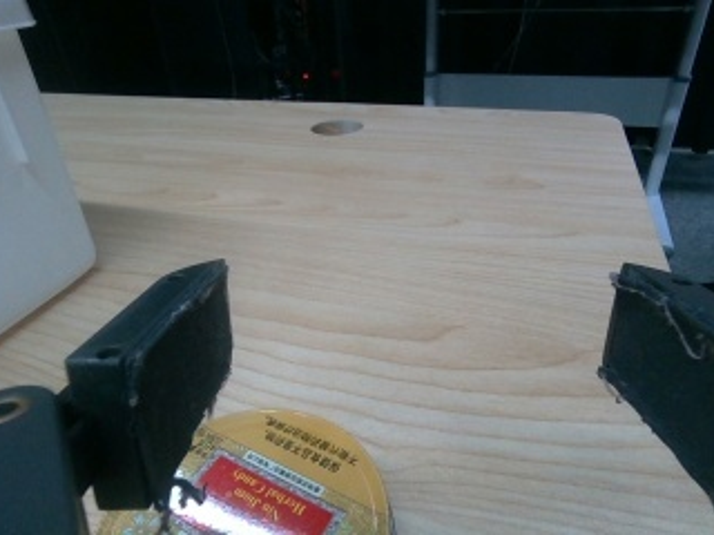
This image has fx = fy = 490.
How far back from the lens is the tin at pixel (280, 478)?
Around 127 mm.
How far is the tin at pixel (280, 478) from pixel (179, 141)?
Around 397 mm.
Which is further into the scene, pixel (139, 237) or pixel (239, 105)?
Pixel (239, 105).
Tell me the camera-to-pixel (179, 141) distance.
Around 454 mm.
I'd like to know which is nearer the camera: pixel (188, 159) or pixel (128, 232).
Pixel (128, 232).
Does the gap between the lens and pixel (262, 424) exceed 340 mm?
No.
